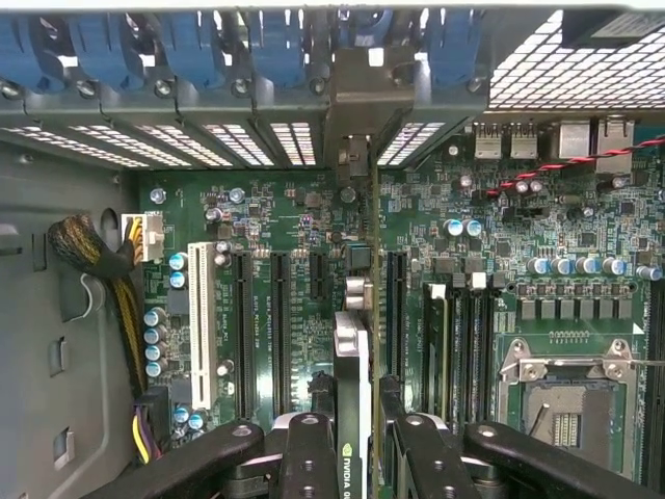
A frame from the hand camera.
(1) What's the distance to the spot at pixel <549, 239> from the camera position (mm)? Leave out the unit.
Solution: 220
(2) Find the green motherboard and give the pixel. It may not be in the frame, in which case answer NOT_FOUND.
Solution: <280, 217>
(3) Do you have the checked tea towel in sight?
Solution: No.
